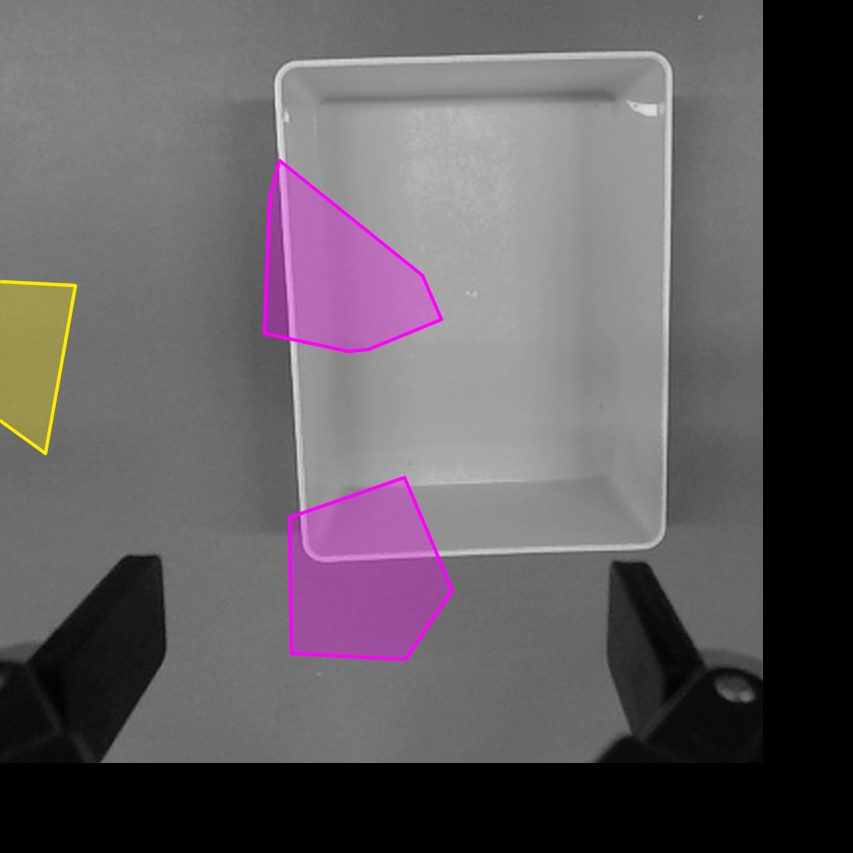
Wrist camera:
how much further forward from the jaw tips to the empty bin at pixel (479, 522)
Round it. Along the tool axis, the empty bin at pixel (479, 522) sits beyond the tool tip by 35 centimetres.
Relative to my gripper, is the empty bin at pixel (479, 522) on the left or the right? In this image, the empty bin at pixel (479, 522) sits on the gripper's right.
